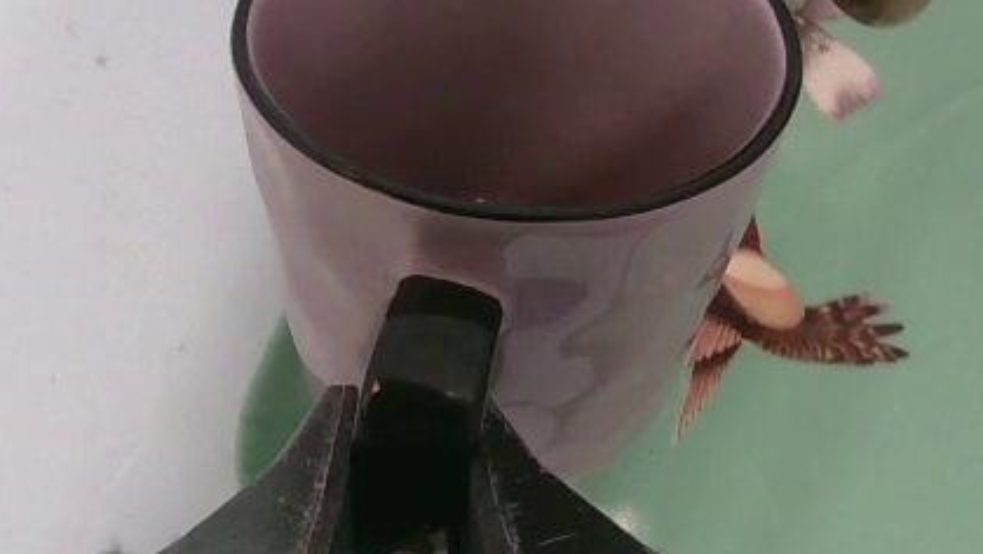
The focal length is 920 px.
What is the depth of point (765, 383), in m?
0.223
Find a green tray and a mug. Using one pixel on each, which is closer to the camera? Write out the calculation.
Green tray: at (965, 167), depth ≈ 22.6 cm
Mug: at (517, 92), depth ≈ 20.0 cm
Compare the depths: 20.0 < 22.6
Closer: mug
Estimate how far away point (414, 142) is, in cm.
20.1
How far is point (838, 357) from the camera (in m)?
0.223
